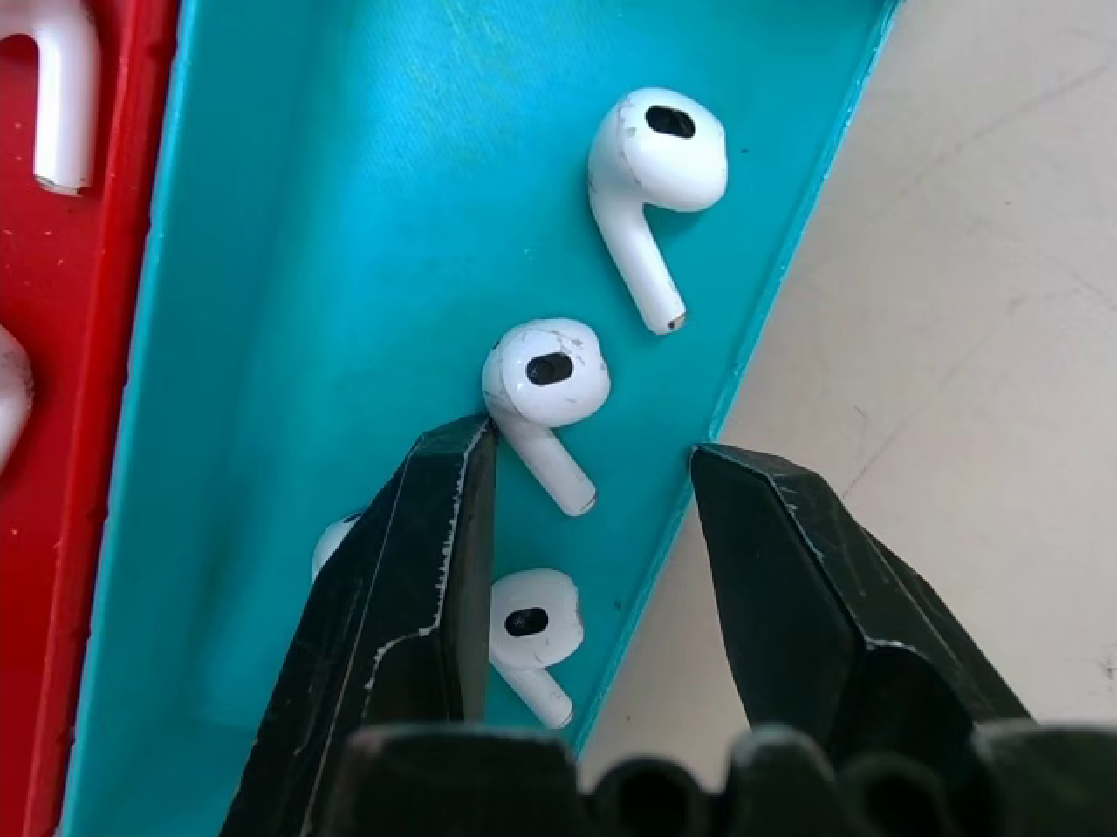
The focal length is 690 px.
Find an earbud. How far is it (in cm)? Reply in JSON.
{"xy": [545, 379], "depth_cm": 9.5}
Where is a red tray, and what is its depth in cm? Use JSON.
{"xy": [72, 251], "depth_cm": 9.8}
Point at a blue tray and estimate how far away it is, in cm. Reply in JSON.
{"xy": [370, 208], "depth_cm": 10.0}
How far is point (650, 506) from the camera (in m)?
0.11
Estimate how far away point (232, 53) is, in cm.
7.6
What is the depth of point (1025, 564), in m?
0.13
